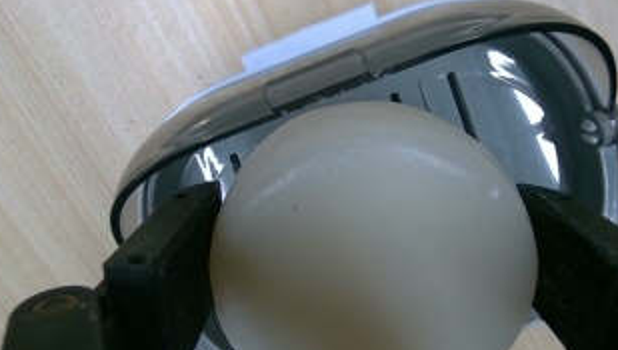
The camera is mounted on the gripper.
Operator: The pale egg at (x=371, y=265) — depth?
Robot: 7.3 centimetres
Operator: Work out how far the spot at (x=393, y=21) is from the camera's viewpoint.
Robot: 13.2 centimetres
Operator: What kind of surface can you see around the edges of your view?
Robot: It is a light-coloured surface with a wood grain.
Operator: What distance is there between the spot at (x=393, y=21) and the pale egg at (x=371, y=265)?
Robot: 8.7 centimetres
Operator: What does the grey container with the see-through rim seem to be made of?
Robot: It seems to be made of plastic.
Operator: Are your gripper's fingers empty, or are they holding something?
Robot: They are holding a smooth, pale, rounded object that looks like an egg.
